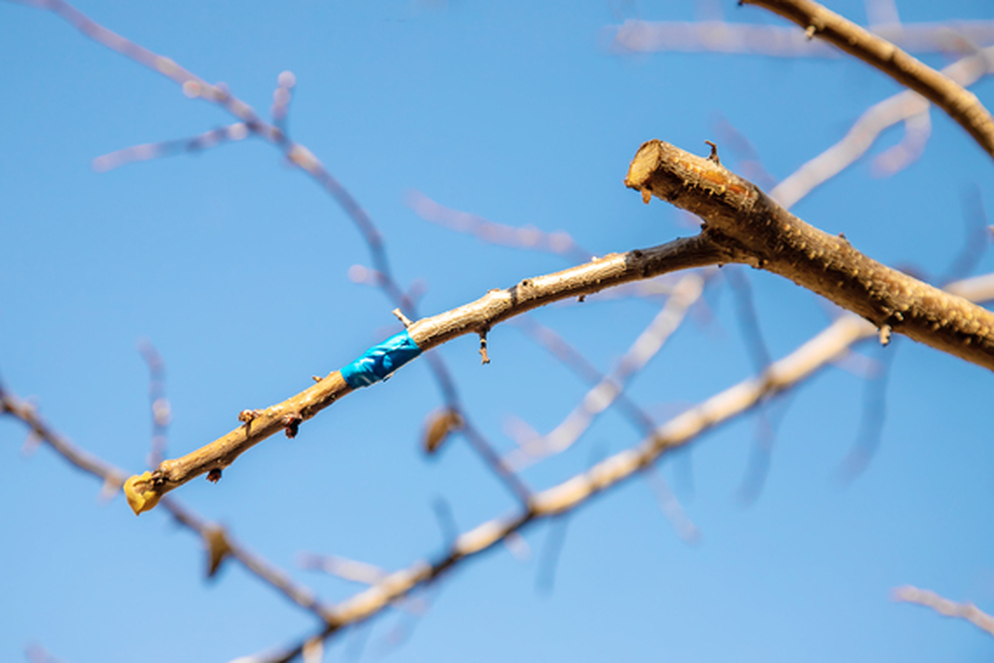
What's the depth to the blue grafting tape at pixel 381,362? 35.1 cm
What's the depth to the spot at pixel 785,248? 37.7 cm
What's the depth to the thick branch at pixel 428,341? 36.1 cm
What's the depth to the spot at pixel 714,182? 34.7 cm
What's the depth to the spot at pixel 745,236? 36.4 cm
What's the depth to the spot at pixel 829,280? 38.8 cm
